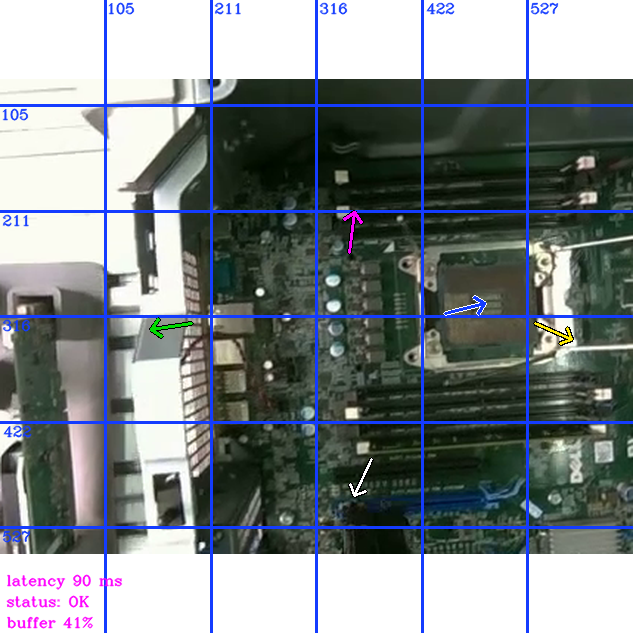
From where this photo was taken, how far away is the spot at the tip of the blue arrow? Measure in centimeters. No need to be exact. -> 35 cm.
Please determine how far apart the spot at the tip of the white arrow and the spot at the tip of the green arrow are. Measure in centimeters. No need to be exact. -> 19 cm.
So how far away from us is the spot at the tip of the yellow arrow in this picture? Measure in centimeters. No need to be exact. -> 33 cm.
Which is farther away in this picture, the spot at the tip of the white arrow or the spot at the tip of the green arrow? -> The spot at the tip of the white arrow.
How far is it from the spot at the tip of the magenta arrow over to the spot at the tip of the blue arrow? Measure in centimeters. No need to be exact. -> 10 cm.
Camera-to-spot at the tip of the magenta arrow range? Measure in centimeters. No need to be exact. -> 35 cm.
